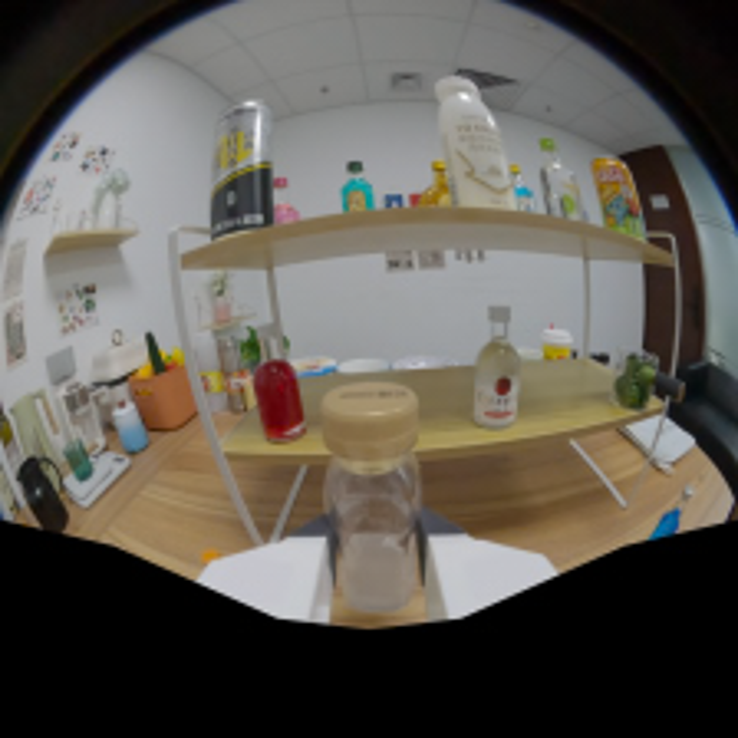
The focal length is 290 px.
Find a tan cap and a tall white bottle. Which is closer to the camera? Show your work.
Tan cap: pixel (364, 420), depth ≈ 8.6 cm
Tall white bottle: pixel (479, 169), depth ≈ 15.5 cm
Depths: 8.6 < 15.5
Answer: tan cap
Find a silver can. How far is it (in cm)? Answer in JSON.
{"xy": [242, 199], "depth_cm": 17.0}
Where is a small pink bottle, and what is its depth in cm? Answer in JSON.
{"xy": [288, 209], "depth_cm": 28.1}
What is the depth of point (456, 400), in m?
0.284
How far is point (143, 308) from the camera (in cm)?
84.1
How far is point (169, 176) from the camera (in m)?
0.824
